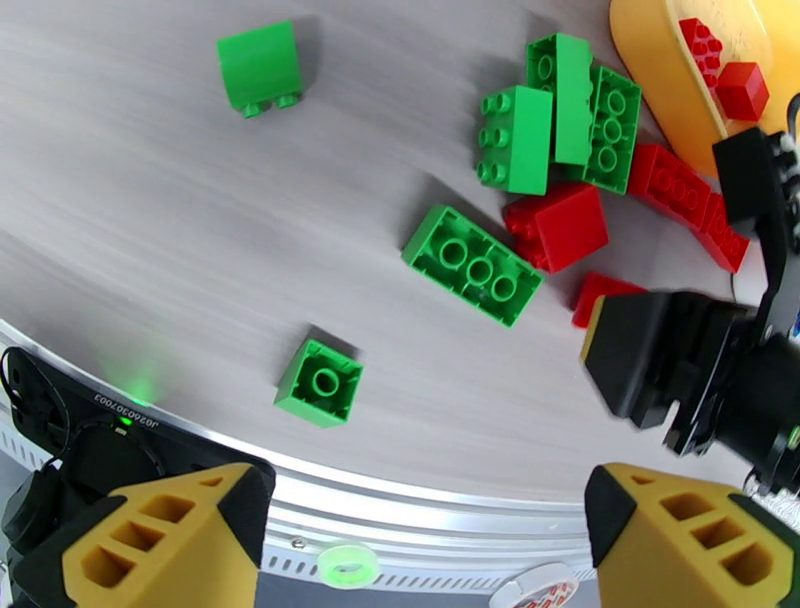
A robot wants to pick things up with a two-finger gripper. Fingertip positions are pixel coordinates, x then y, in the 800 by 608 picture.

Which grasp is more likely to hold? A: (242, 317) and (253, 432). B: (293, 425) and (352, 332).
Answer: B

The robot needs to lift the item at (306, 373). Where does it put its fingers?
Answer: [[270, 358], [363, 401]]

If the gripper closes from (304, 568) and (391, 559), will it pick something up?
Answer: Yes

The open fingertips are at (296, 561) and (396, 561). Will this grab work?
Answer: Yes

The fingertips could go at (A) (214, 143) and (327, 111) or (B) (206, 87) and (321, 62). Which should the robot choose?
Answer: B

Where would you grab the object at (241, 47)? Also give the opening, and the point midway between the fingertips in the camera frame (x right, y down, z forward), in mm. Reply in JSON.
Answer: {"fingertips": [[206, 95], [322, 63]], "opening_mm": 54, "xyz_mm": [-66, -95, 159]}

